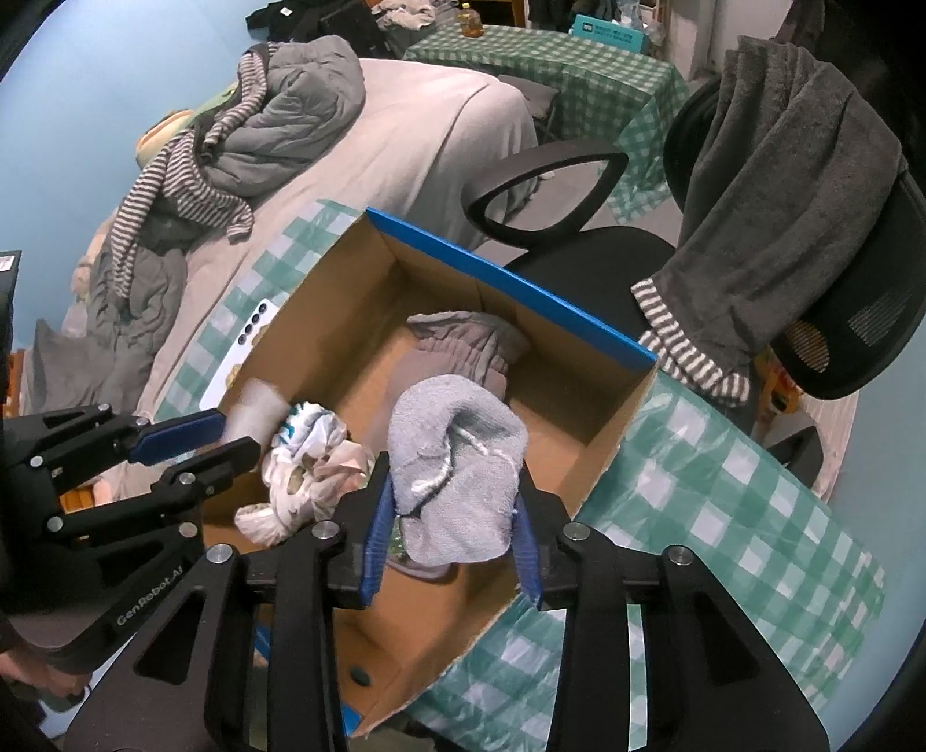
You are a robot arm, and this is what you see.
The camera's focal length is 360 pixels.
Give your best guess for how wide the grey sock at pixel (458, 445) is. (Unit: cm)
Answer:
The estimated width of the grey sock at pixel (458, 445) is 4.1 cm.
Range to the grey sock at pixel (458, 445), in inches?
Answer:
The grey sock at pixel (458, 445) appears at a camera distance of 4.3 in.
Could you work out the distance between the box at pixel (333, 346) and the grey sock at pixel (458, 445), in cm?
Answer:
A string stretched from the box at pixel (333, 346) to the grey sock at pixel (458, 445) would measure 22.1 cm.
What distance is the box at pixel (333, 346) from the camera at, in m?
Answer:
The box at pixel (333, 346) sits 0.300 m from the camera.
